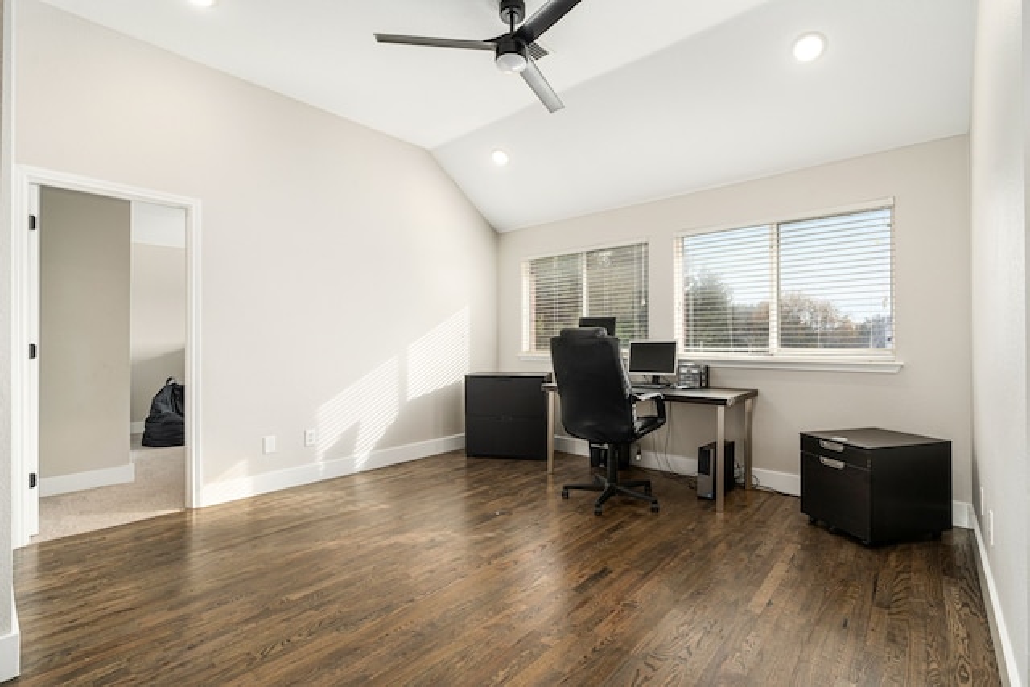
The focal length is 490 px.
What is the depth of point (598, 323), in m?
4.449
